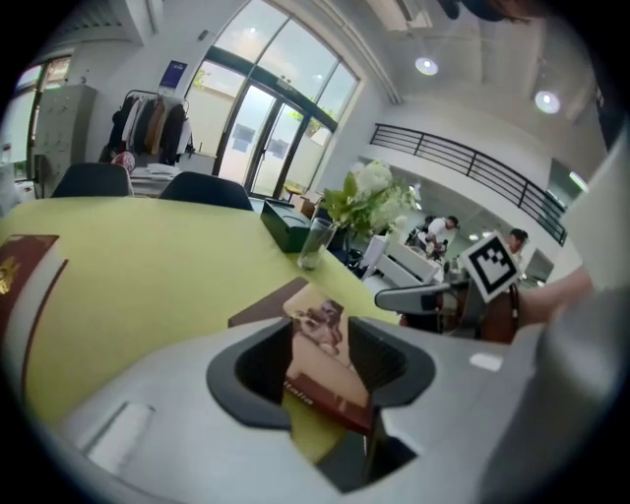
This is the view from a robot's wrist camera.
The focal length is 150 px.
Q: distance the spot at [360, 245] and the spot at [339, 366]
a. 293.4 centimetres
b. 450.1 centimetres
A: b
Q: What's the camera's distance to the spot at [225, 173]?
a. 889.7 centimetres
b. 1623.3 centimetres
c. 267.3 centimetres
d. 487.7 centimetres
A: c
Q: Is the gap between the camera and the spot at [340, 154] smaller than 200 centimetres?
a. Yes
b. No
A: b
